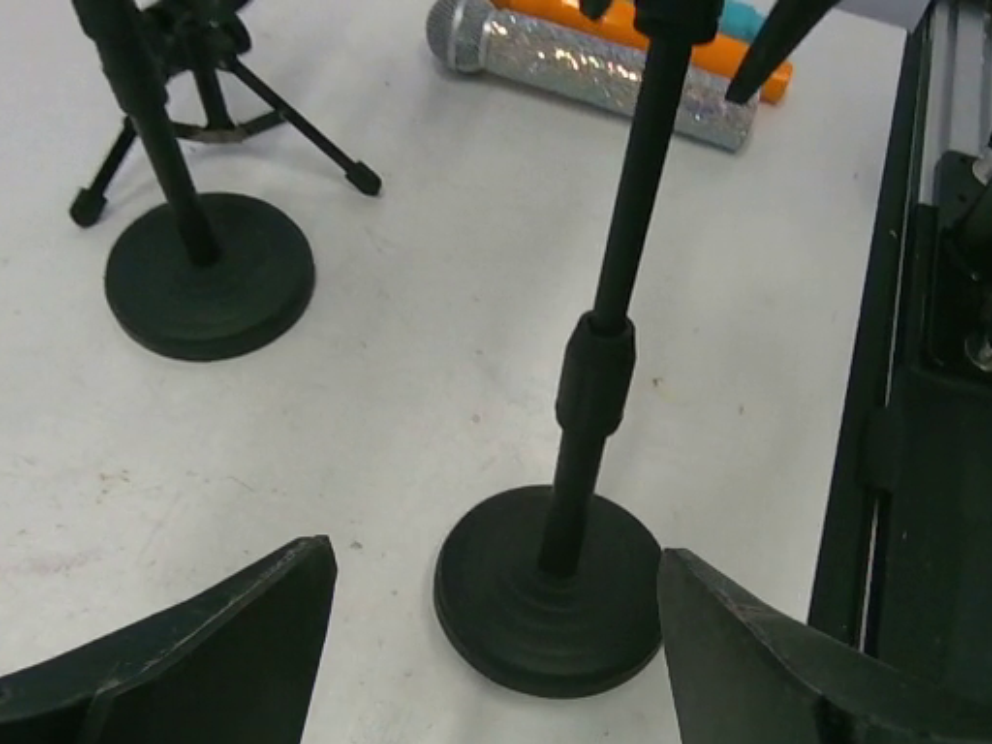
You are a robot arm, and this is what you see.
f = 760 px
To get the small black tripod stand at (196,37) out of the picture by the shortest sideways route, do I slide it left or right?

left

Sorting detections by x descending, would the small black tripod stand at (196,37) come after or before an object sitting exactly at the image centre?

after

Is the round-base stand at (192,310) farther from the left or right edge of the photo?

right

